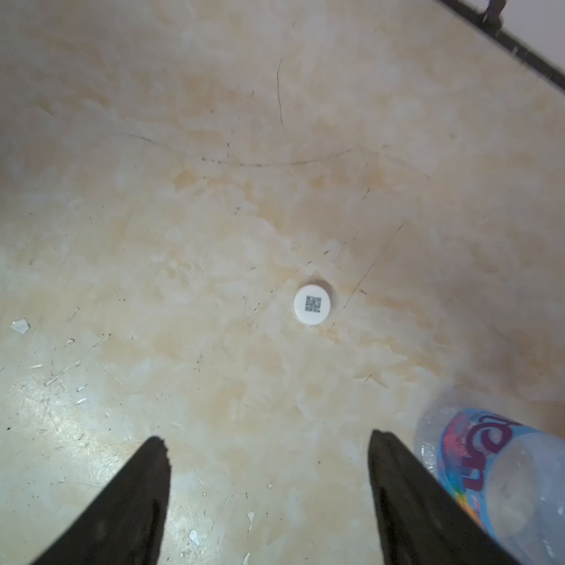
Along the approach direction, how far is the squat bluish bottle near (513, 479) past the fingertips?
3.6 cm
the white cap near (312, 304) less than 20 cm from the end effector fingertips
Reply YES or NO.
YES
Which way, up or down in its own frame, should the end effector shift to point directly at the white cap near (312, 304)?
down
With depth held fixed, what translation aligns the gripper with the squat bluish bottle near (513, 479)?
right: 12.0 cm / down: 6.8 cm
